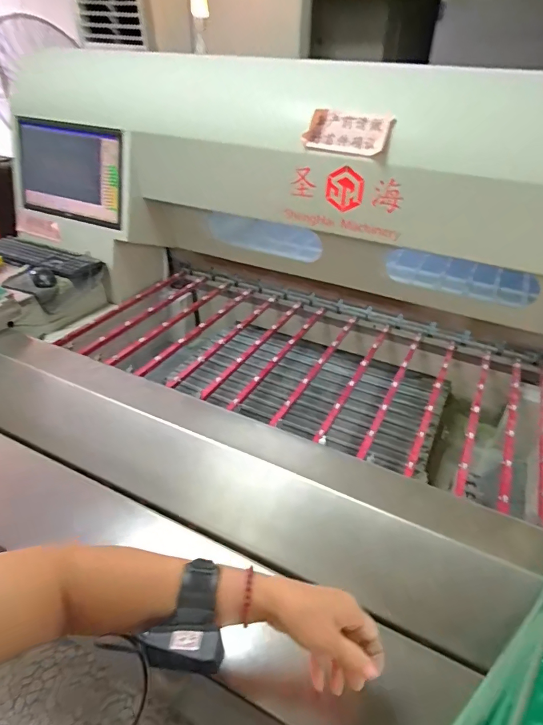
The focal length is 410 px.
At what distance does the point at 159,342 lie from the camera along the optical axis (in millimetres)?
1193

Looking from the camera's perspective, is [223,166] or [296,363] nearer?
[223,166]

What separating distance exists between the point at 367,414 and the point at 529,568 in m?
0.61

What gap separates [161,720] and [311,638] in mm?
1080

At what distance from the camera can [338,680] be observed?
1.270 feet

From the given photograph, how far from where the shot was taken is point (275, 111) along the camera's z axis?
1.24 meters

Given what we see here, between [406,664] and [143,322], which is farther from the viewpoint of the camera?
[143,322]

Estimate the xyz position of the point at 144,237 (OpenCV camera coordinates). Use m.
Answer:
(-0.397, -0.390, 1.352)

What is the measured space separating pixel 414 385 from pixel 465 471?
1.577 ft

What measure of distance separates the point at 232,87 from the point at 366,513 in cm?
114.9

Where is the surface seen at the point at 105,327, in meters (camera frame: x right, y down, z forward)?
(-0.488, -0.099, 1.255)

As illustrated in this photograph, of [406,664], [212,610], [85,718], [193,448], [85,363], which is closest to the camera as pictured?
[212,610]

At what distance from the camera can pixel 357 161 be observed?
0.96 meters

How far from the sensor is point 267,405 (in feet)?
3.92

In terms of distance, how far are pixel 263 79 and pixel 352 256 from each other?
523 millimetres

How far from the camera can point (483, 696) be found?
1.329ft

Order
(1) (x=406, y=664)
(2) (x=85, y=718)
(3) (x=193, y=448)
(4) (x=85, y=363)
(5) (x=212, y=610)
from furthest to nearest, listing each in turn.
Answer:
1. (2) (x=85, y=718)
2. (4) (x=85, y=363)
3. (3) (x=193, y=448)
4. (1) (x=406, y=664)
5. (5) (x=212, y=610)

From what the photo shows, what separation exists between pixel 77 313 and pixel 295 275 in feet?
2.23

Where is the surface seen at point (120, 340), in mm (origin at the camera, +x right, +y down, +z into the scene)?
(-427, -58, 1197)

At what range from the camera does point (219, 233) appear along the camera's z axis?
1.66m

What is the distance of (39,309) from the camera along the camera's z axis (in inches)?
47.28

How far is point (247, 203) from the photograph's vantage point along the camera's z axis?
1242 mm

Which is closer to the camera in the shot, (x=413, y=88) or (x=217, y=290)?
(x=413, y=88)
